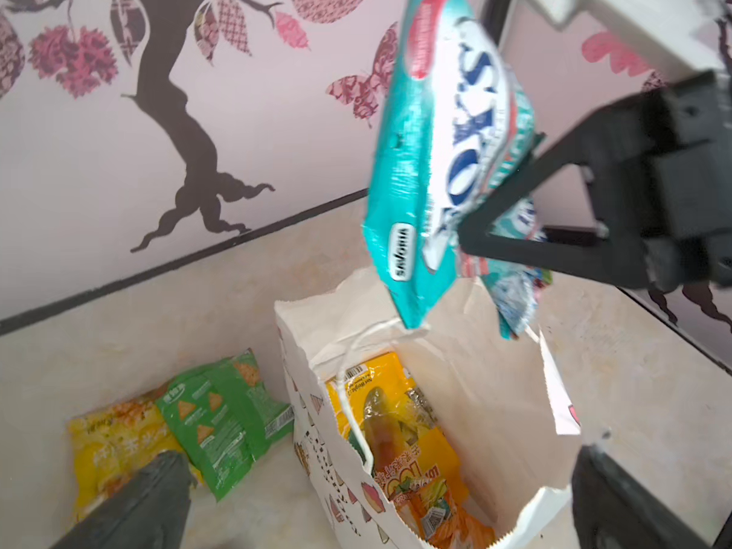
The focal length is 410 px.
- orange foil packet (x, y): (447, 526)
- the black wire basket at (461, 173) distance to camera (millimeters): can't see any black wire basket
